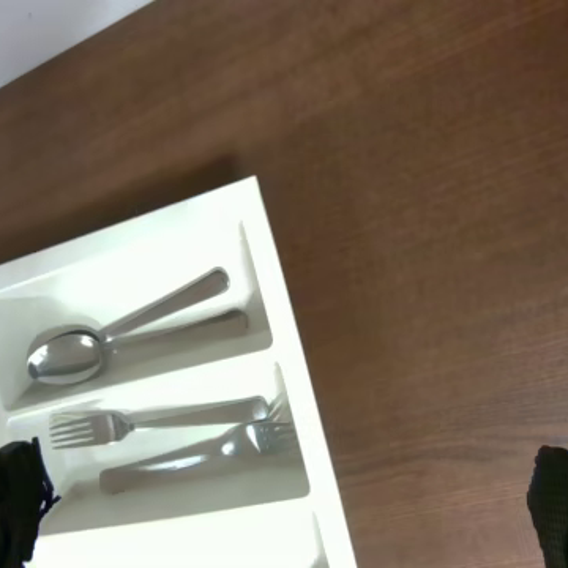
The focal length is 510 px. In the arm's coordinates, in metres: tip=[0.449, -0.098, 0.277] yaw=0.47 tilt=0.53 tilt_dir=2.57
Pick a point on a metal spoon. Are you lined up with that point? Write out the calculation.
Metal spoon: at (65, 360)
Where the gripper would land: (398, 338)
Gap right in the picture ≈ -0.268 m
Gap up in the picture ≈ -0.025 m
Picture right, in the arm's axes = (cos(yaw), sin(yaw)) = (cos(0.47), sin(0.47)) = (0.892, 0.453)
Picture up, in the arm's axes = (-sin(yaw), cos(yaw)) = (-0.453, 0.892)
Move = gap right · picture right + gap up · picture up = -0.268 · (0.892, 0.453) + (-0.025) · (-0.453, 0.892) = (-0.228, -0.144) m
Target = tip + move = (0.449, -0.098) + (-0.228, -0.144) = (0.221, -0.242) m
Distance to move = √((-0.228)² + (-0.144)²) = 0.270 m
Lined up (within 0.02 m)? 0.270 ≥ 0.02, so no
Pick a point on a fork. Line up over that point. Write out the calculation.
Fork: at (93, 426)
Where the gripper would land: (398, 338)
Gap right in the picture ≈ -0.250 m
Gap up in the picture ≈ -0.082 m
Picture right, in the arm's axes = (cos(yaw), sin(yaw)) = (cos(0.47), sin(0.47)) = (0.892, 0.453)
Picture up, in the arm's axes = (-sin(yaw), cos(yaw)) = (-0.453, 0.892)
Move = gap right · picture right + gap up · picture up = -0.250 · (0.892, 0.453) + (-0.082) · (-0.453, 0.892) = (-0.186, -0.186) m
Target = tip + move = (0.449, -0.098) + (-0.186, -0.186) = (0.263, -0.284) m
Distance to move = √((-0.186)² + (-0.186)²) = 0.263 m
Lined up already (within 0.02 m)? 0.263 ≥ 0.02, so no
